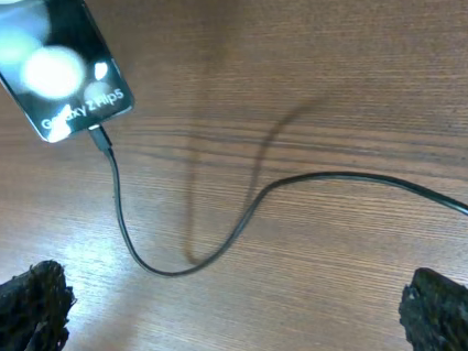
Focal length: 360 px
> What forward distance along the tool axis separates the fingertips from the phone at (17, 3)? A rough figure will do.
The phone at (17, 3): 6 inches.
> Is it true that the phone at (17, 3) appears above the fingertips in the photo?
Yes.
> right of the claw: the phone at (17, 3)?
No.
